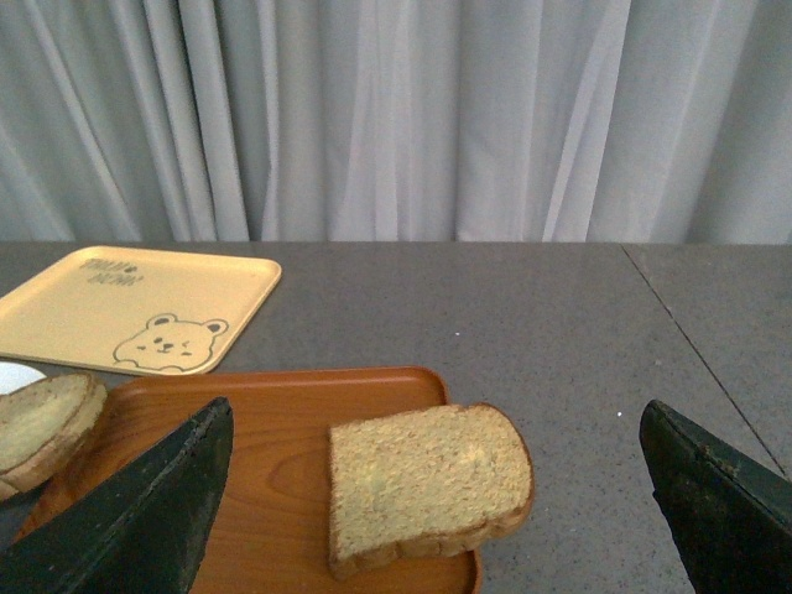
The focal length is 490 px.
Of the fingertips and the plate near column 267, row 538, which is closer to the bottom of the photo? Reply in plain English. The plate near column 267, row 538 is closer to the bottom edge than the fingertips.
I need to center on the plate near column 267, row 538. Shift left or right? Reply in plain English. Relative to my fingers, the plate near column 267, row 538 is on my left.
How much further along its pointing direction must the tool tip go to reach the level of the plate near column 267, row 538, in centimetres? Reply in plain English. The approach depth from the fingertips to the plate near column 267, row 538 is about 13.4 centimetres.
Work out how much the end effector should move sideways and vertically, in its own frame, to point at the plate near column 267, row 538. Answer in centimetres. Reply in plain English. Aligning the claw with the plate near column 267, row 538 in gripper coordinates takes 9.6 centimetres to the left and 23.9 centimetres down.
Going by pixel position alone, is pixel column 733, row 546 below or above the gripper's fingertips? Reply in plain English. Pixel column 733, row 546 appears below the gripper's fingertips in the picture.
